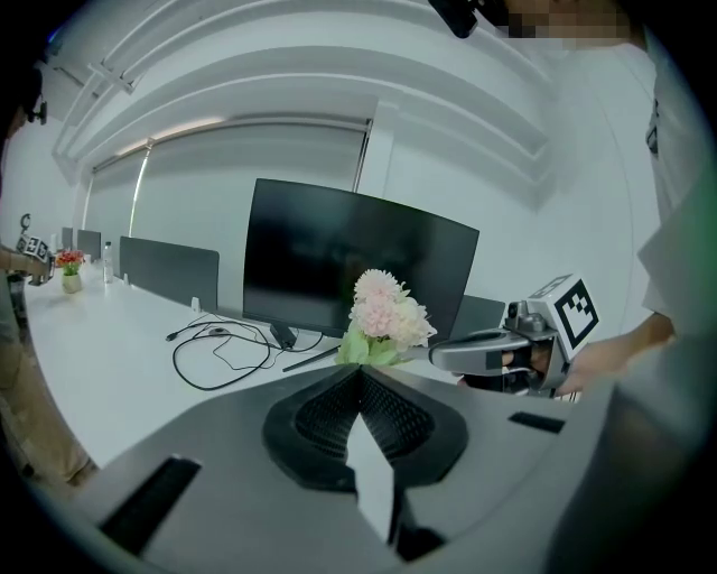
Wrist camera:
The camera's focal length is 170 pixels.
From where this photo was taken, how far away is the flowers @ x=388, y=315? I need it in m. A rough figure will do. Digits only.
0.17

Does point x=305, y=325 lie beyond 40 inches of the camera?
no

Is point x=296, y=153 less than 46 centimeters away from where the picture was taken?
no

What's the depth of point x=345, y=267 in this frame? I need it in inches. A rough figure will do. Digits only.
15

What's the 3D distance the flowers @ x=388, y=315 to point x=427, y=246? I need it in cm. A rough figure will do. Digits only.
30

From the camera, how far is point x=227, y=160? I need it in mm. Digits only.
654

